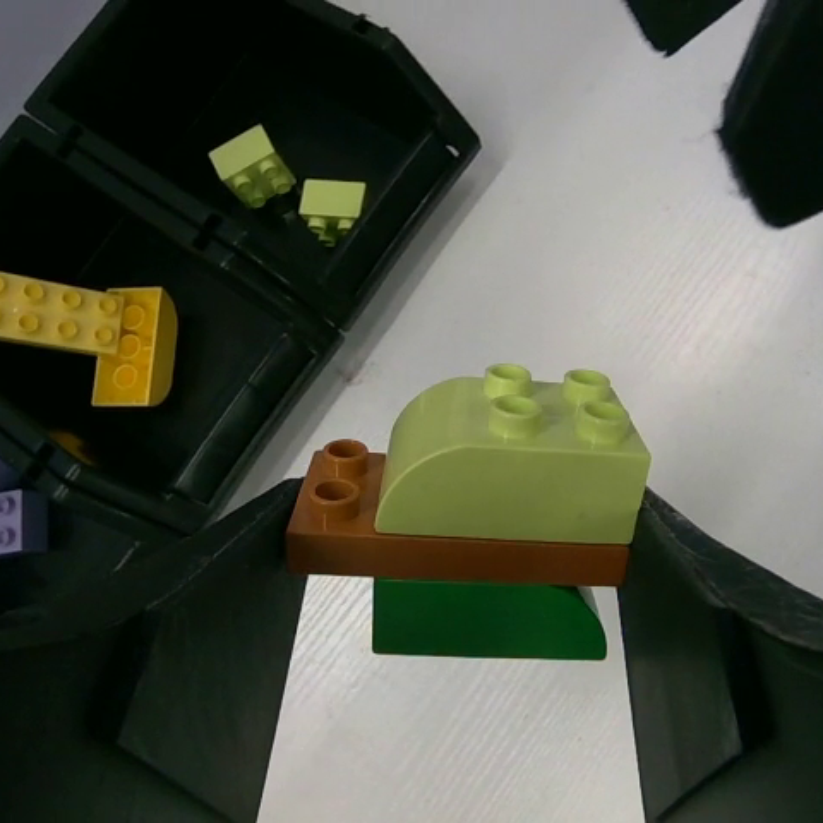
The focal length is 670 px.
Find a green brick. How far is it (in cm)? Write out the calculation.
Pixel: (501, 455)
Edges: (390, 446), (648, 459)
Size in the image = √((648 − 390)² + (459 − 446)²) = 258 px
Physical size ≈ 4.7 cm
Distance = focal length × physical size / size in the image = 670 × 4.7 / 258 = 12.2 cm
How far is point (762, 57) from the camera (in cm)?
6.0
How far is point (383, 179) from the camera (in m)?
0.367
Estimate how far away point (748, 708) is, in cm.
6.9
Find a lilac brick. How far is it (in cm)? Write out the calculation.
Pixel: (6, 523)
Edges: (0, 492), (7, 555)
Size in the image = √((7 − 0)² + (555 − 492)²) = 63 px
Physical size ≈ 3.2 cm
Distance = focal length × physical size / size in the image = 670 × 3.2 / 63 = 34.0 cm
